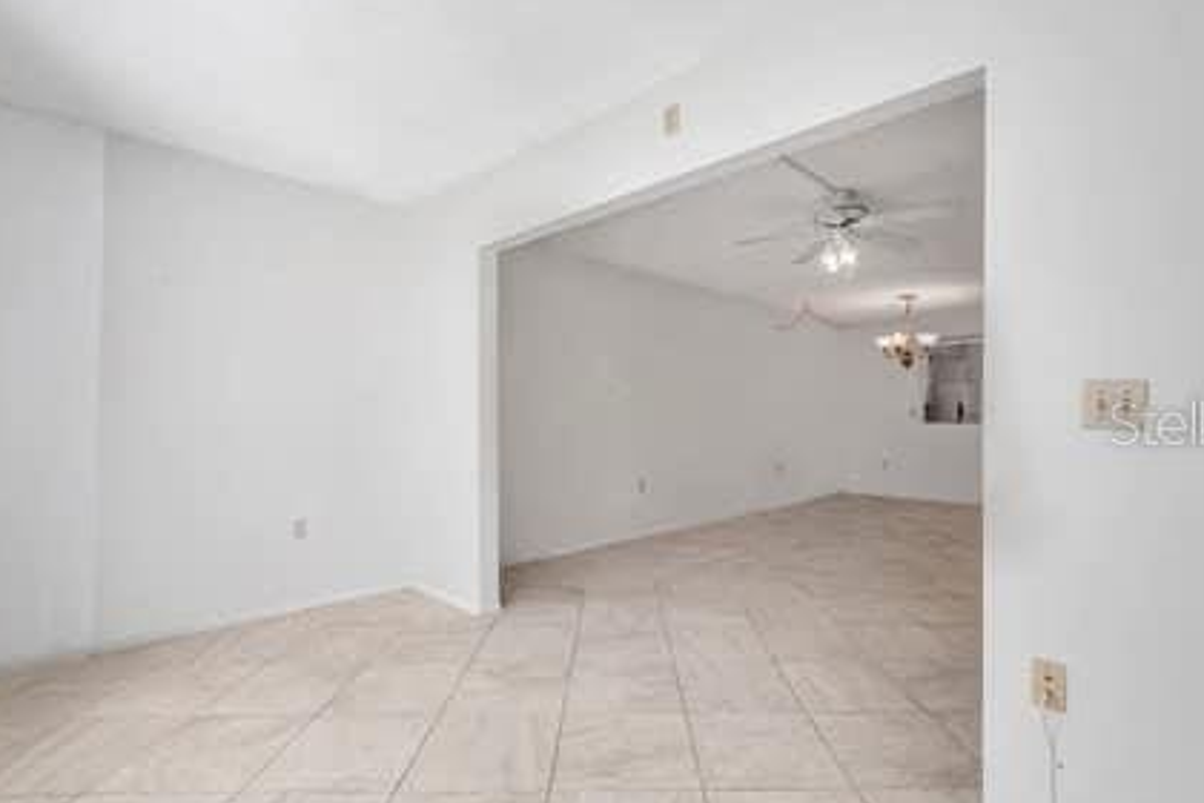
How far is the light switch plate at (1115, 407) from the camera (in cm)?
132.3
